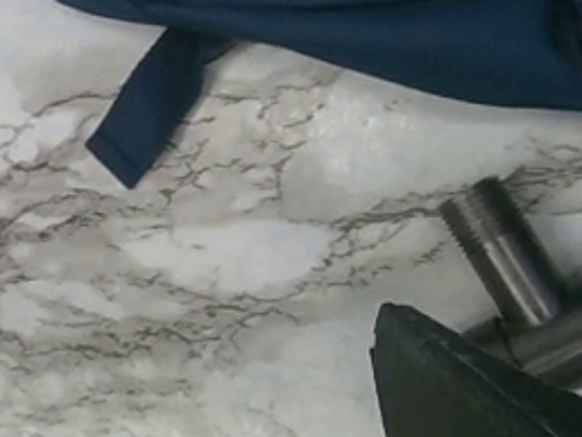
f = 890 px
pixel (130, 363) distance to camera: 12.6in.
pixel (78, 390) → pixel (580, 98) length: 8.0in.
depth order pixel (78, 390) vs pixel (580, 98) - farther: Pixel (78, 390).
further back: pixel (268, 155) or pixel (386, 16): Pixel (268, 155).
pixel (340, 254) depth (from camera): 11.5in.
dist pixel (340, 254) to pixel (322, 109): 1.9in.
estimated depth of pixel (322, 109): 11.5in.
pixel (386, 16)–pixel (268, 155) distance: 3.1in.
